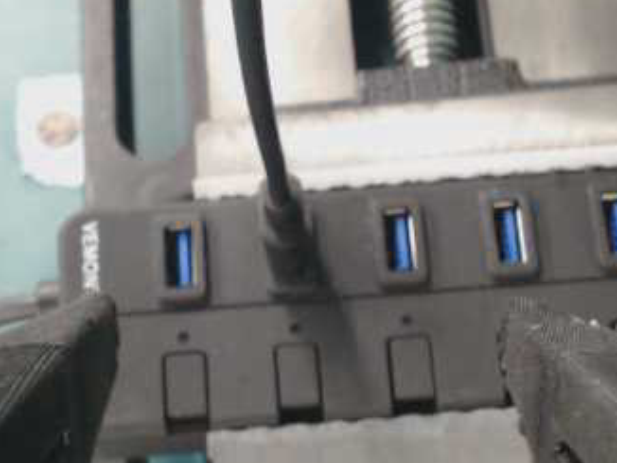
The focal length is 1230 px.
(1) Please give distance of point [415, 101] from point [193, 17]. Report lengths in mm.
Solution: About 80 millimeters apart.
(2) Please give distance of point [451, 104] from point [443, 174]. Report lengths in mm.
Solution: About 15 millimeters apart.
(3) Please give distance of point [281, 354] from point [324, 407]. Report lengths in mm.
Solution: About 13 millimeters apart.
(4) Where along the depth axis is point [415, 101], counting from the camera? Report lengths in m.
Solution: Approximately 0.246 meters.
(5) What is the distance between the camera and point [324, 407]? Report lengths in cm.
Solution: 22.1 centimeters from the camera.
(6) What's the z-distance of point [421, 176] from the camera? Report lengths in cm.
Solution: Roughly 23.9 centimeters.
